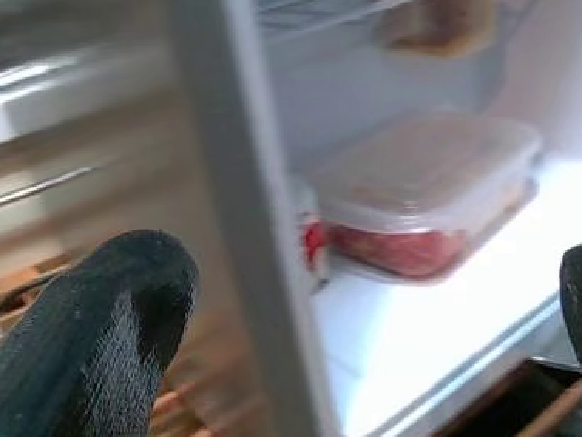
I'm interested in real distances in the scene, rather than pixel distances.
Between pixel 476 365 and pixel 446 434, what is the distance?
45mm

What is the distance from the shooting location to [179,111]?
9.10 inches

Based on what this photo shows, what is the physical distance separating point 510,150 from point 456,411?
21.5 centimetres

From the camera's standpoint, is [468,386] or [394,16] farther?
[394,16]

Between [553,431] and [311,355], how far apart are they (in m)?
0.192

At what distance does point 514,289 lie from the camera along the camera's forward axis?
429 mm

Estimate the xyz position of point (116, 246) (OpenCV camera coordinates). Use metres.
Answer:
(-0.024, 0.004, 0.090)

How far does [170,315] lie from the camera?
94 mm

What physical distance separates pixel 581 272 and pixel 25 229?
0.647m

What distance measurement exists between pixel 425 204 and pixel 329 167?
0.311ft

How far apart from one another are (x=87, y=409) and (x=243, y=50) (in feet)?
0.492

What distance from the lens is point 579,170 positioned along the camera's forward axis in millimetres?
542

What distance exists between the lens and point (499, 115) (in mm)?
596

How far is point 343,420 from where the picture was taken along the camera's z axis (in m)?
0.352

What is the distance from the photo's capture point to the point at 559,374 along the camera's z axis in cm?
42.4

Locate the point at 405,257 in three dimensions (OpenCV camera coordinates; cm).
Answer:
(7.9, 2.7, 43.4)

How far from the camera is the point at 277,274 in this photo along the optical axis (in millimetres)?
246

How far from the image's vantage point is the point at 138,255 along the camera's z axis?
0.087 meters

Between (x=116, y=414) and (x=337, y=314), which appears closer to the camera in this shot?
(x=116, y=414)

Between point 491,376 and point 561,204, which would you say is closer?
point 491,376

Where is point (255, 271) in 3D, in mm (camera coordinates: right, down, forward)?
(-14, 21, 251)

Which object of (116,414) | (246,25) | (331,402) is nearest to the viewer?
(116,414)

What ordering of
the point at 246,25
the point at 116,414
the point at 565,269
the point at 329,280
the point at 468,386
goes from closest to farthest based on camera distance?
1. the point at 116,414
2. the point at 565,269
3. the point at 246,25
4. the point at 468,386
5. the point at 329,280
